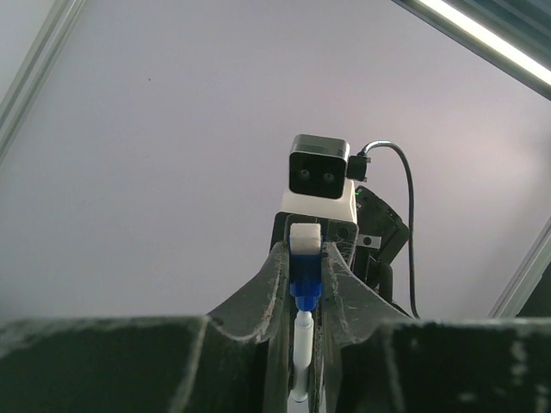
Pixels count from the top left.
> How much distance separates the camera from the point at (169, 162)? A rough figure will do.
756 mm, roughly.
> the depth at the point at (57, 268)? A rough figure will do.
Roughly 782 mm from the viewpoint.
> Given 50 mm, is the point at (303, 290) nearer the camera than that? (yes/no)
no
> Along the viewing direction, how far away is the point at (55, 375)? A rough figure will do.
Looks like 33 mm.
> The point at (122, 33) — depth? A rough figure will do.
Close to 743 mm.
